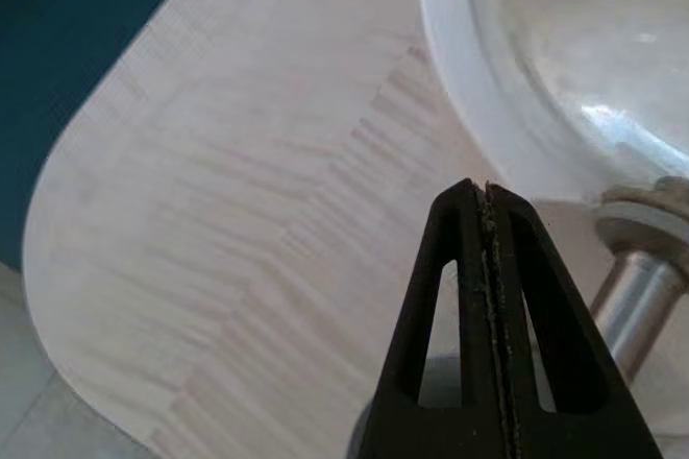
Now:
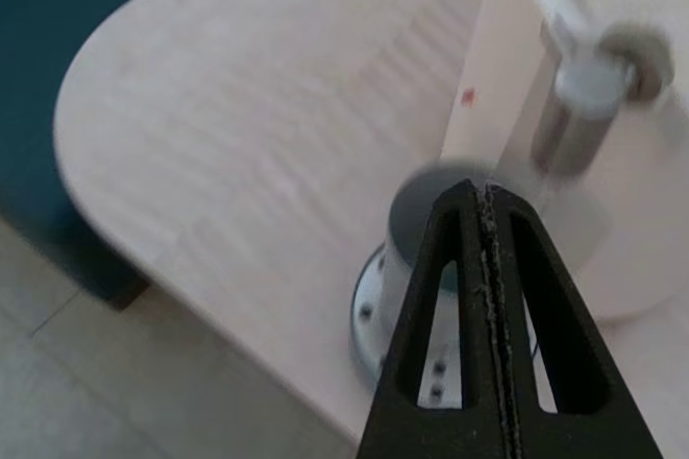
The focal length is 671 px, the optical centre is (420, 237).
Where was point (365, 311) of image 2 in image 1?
out of view
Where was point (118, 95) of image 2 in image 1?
[85, 229]
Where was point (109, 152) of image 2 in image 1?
[86, 304]
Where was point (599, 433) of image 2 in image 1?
on the gripper
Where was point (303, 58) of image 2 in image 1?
[284, 131]
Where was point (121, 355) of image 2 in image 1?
hidden
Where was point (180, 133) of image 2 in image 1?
[158, 262]
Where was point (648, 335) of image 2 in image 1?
out of view
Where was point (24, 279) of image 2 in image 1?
hidden
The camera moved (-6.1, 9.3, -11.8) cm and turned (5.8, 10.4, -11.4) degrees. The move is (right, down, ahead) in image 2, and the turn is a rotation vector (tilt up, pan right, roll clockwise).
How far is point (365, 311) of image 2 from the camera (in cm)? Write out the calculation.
Same point in image 1: out of view, so can't triangulate
Depth: about 39.1 cm
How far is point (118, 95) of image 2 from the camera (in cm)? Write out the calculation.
Same point in image 1: (85, 229)
Lens distortion: small
Without the rotation = (85, 229) rotated by (-5.8, -10.4, 11.4) degrees = (-81, 213)
Disparity in x = -81 - 118 = -199 px
Pixels from centre = -81 - 420 = -501 px
Depth = (focal length * move right - pixels from centre * move ahead) / disparity = (671 * (-6.1) - (-501) * (-11.8)) / (-199) = (-4093.1 - 5911.8) / (-199) = -10004.9 / (-199) = 50.3 cm
